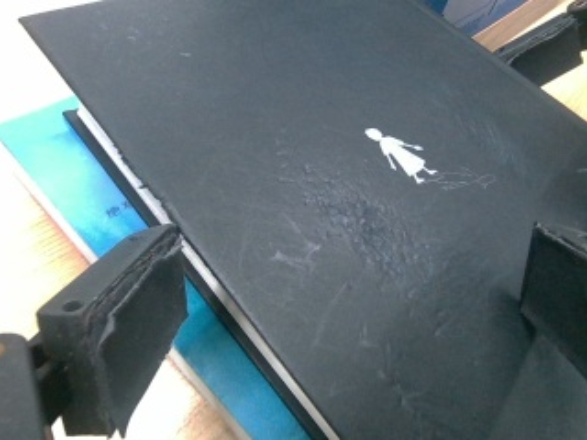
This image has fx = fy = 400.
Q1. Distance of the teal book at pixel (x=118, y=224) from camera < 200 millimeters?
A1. Yes.

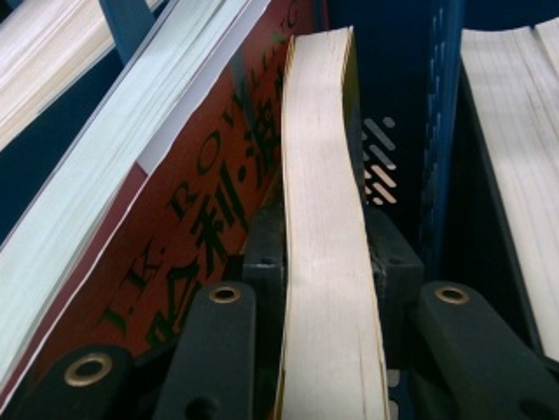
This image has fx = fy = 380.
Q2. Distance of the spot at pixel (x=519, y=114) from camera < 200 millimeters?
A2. Yes.

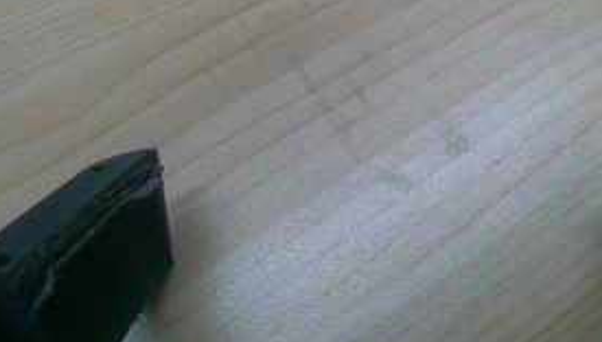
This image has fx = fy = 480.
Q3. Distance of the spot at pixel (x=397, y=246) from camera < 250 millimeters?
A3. Yes.

